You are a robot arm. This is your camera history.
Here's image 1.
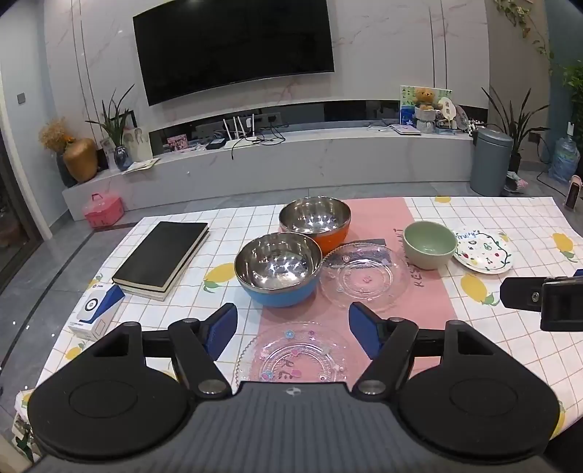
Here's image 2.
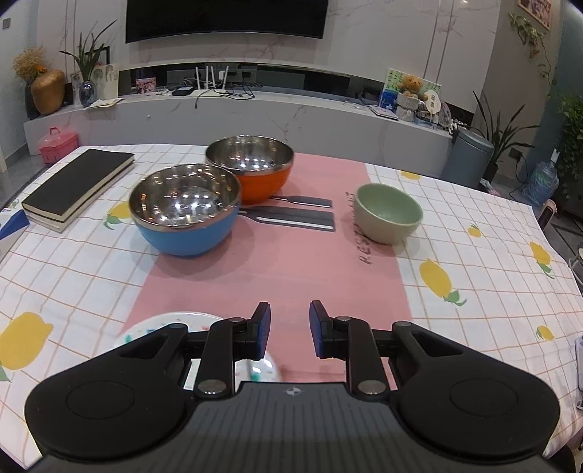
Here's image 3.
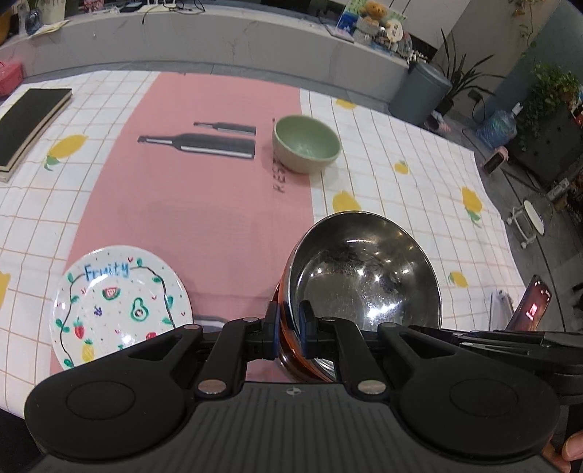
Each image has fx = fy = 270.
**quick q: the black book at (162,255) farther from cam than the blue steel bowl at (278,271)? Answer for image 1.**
yes

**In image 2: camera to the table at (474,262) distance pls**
roughly 34.8 centimeters

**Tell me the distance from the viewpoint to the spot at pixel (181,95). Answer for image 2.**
roughly 128.3 centimeters

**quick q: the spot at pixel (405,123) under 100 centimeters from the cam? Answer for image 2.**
no

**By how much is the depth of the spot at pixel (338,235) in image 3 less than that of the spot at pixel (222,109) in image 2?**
109.8 centimeters

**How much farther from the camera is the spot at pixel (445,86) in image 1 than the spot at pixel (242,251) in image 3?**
108.1 centimeters

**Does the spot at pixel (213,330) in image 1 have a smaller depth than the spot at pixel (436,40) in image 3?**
yes

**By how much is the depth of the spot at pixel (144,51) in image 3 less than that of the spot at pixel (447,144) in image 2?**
37.2 centimeters

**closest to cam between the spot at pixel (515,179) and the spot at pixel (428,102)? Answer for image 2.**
the spot at pixel (428,102)

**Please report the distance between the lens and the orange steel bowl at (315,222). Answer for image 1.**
roughly 49.8 centimeters

